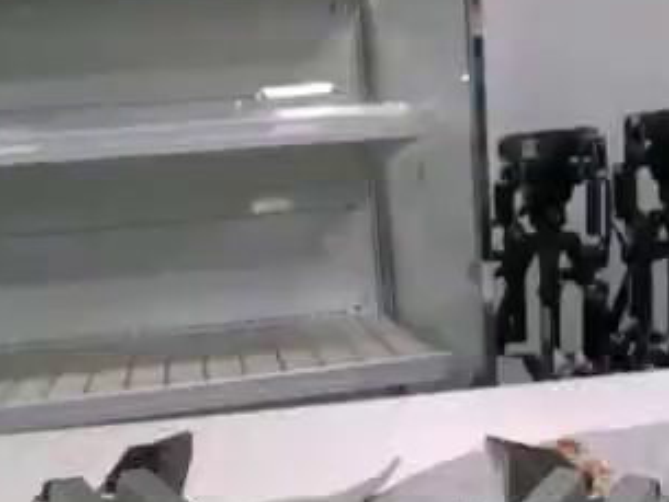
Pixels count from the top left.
[INFO] the spot at (55, 75) observed depth: 1.3 m
[INFO] the spot at (573, 318) to the spot at (176, 5) straight line: 0.9 m
[INFO] depth margin the spot at (220, 270) over the spot at (93, 360): 0.2 m
